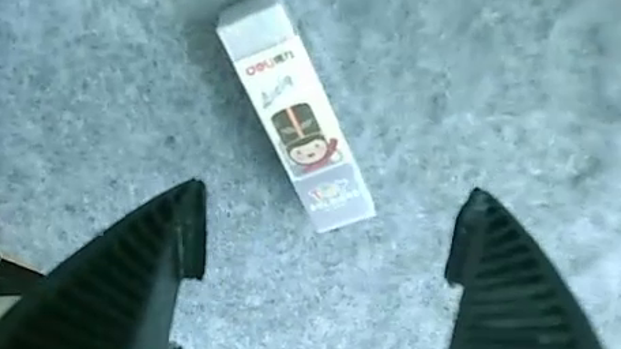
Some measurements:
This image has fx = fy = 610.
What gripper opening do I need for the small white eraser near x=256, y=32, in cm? About 1.7 centimetres.
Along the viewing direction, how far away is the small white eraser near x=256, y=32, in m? The camera is 0.140 metres from the small white eraser near x=256, y=32.
